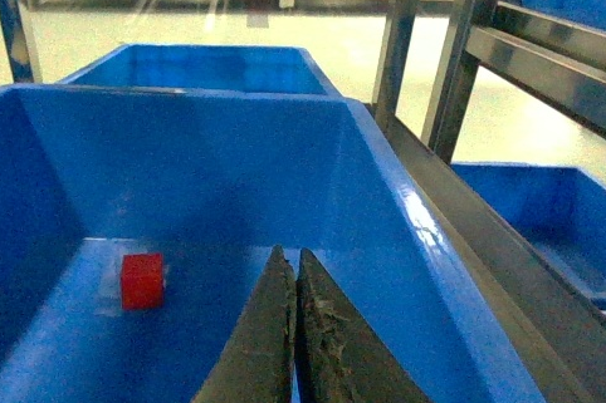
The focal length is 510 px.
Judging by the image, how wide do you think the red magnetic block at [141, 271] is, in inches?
The real-world width of the red magnetic block at [141, 271] is close to 1.4 inches.
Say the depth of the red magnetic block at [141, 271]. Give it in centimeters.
Along the camera's viewing axis, the red magnetic block at [141, 271] is 44.6 centimeters out.
